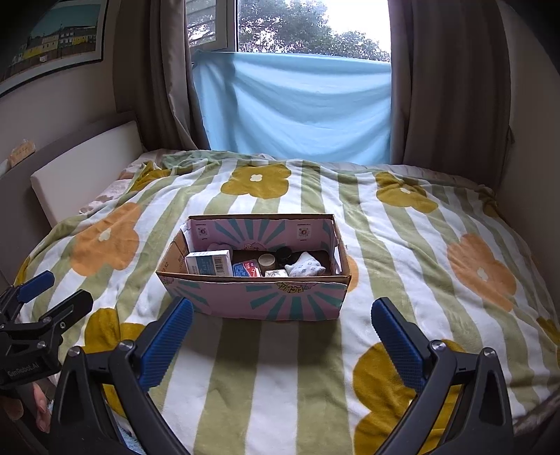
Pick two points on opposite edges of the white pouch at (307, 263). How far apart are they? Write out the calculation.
Physical size ~ 6.8 cm
Edges: (285, 265), (320, 263)
Size in the image = sqrt((320 - 285)**2 + (265 - 263)**2) = 35 px
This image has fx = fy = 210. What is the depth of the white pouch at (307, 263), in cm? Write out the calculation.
Distance from the camera = focal length * physical size / size in the image = 210 * 6.8 / 35 = 40.8 cm
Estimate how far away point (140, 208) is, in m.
0.563
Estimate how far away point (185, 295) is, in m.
0.346
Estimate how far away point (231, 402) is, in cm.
25.1
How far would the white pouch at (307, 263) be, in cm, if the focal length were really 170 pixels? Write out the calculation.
Distance from the camera = focal length * physical size / size in the image = 170 * 6.8 / 35 = 33.0 cm
